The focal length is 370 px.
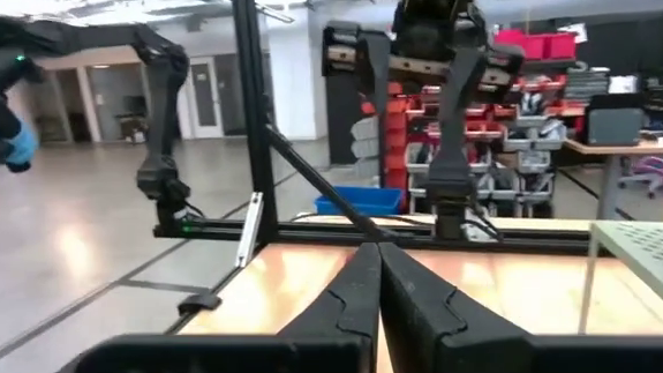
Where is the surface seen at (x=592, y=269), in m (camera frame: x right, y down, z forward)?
(0.282, 0.090, 0.389)

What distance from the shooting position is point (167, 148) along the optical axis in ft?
2.67

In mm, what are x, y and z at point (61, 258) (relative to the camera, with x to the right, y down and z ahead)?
(-2132, 566, 2945)

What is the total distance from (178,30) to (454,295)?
5.70 m

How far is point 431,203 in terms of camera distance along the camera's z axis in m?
0.69

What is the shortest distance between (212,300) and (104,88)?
524.3cm

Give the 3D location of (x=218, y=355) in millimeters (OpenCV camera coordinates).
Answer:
(-10, 16, 34)

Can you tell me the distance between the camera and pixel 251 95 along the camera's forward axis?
697 millimetres

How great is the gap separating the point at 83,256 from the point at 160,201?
8.841ft

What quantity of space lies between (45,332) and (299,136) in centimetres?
380.1

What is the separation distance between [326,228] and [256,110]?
27.6 centimetres

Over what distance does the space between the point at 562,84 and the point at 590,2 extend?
2732 millimetres

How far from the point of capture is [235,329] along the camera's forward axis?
49.4 centimetres

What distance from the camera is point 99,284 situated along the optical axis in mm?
2496

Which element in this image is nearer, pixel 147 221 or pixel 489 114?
pixel 489 114

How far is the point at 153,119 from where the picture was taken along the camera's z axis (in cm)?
79.4

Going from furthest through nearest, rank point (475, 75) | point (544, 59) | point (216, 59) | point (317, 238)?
point (216, 59), point (544, 59), point (317, 238), point (475, 75)

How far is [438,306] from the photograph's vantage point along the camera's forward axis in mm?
66

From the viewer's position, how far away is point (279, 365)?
1.35 inches

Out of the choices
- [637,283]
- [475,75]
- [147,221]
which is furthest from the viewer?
[147,221]

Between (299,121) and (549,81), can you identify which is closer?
(549,81)

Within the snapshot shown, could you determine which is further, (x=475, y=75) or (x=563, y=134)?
(x=563, y=134)

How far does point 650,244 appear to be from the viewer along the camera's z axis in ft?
1.06
